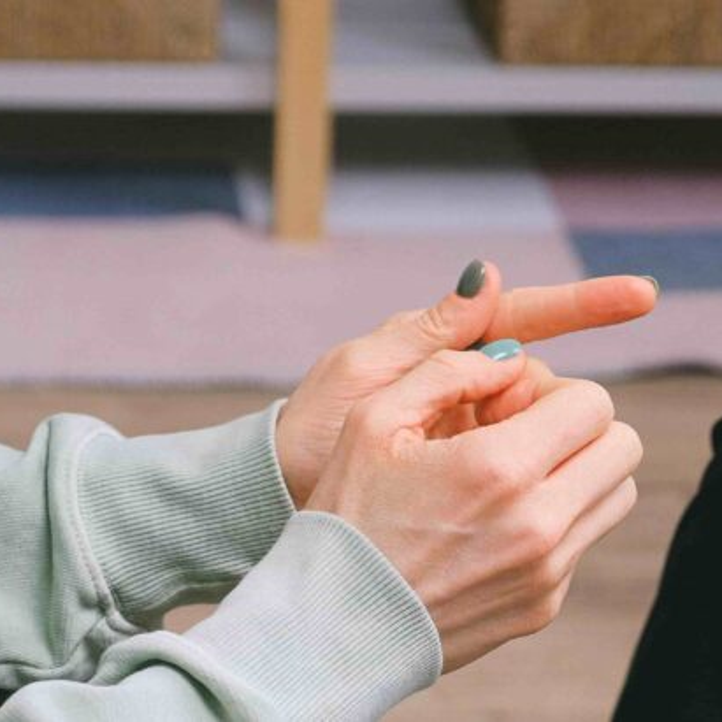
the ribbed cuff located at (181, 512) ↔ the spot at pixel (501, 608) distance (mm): 114
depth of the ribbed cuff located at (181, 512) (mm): 1042
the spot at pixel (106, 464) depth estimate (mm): 1044
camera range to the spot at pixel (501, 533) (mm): 981
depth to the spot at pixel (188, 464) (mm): 1045
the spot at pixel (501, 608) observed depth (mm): 997
